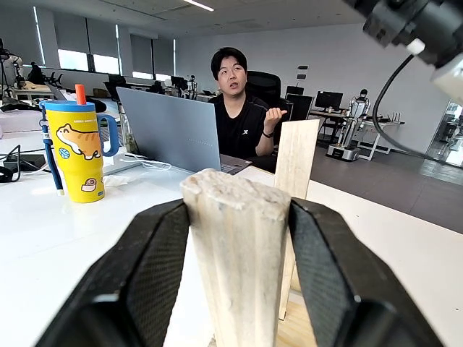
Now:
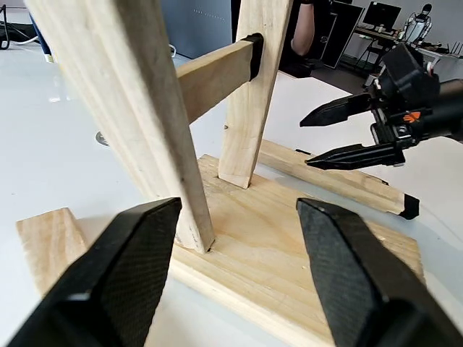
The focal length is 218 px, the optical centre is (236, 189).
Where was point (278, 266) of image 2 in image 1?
out of view
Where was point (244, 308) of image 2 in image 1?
out of view
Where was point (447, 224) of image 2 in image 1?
[439, 319]
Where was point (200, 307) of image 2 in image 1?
out of view
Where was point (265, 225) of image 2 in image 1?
out of view
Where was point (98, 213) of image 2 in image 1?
out of view
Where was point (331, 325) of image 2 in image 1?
on the gripper
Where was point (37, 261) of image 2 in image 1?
out of view
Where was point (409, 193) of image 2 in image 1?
hidden
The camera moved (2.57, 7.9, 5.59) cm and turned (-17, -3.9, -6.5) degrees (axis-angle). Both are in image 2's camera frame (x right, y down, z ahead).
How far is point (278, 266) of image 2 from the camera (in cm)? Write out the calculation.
Same point in image 1: out of view, so can't triangulate
Estimated depth ≈ 17.0 cm
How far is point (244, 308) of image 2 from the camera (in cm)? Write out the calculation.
Same point in image 1: out of view, so can't triangulate
Estimated depth ≈ 14.5 cm
